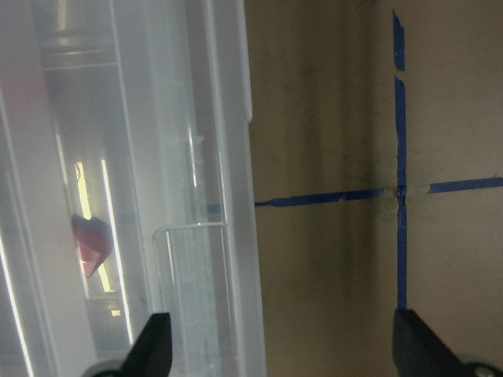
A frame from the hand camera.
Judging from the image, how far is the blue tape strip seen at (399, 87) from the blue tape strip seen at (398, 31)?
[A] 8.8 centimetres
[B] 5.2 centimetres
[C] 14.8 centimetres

B

